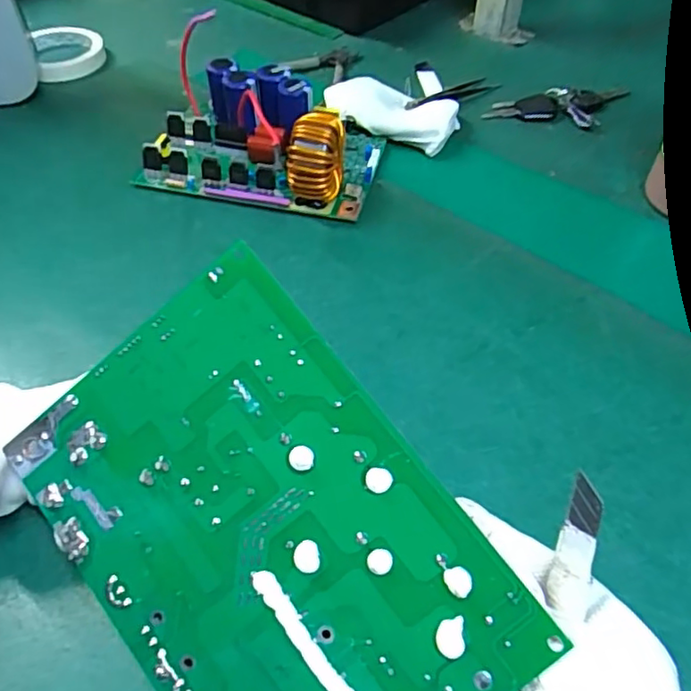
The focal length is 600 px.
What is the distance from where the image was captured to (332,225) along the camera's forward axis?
48.5cm

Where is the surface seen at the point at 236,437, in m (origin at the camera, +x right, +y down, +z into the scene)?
(-0.044, 0.037, 0.241)

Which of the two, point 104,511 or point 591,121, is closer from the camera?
point 104,511

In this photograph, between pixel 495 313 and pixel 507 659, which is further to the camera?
pixel 495 313

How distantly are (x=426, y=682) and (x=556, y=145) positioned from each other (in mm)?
501

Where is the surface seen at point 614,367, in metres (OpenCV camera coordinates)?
(0.180, 0.015, 0.398)

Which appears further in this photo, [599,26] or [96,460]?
[599,26]

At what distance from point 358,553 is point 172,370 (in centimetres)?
10.6

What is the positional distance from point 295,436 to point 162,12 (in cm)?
69.2

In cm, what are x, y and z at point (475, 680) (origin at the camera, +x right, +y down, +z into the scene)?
(4.7, 12.2, 21.7)

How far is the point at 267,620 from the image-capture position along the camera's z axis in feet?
0.753

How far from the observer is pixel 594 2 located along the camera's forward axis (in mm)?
803

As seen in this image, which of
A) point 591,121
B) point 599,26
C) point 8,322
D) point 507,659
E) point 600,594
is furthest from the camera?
point 599,26

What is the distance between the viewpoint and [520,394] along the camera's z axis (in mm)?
383

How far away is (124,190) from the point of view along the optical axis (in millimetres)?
504

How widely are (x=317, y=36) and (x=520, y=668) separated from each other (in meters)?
0.692

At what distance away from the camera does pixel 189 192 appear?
0.503 m

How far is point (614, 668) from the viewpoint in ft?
0.720

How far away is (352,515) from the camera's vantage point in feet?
0.754

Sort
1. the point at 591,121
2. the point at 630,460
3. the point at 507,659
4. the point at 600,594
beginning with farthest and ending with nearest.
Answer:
the point at 591,121
the point at 630,460
the point at 600,594
the point at 507,659

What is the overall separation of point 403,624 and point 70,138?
53.7cm

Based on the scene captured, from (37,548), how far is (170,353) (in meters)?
0.151

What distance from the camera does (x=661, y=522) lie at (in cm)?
32.7
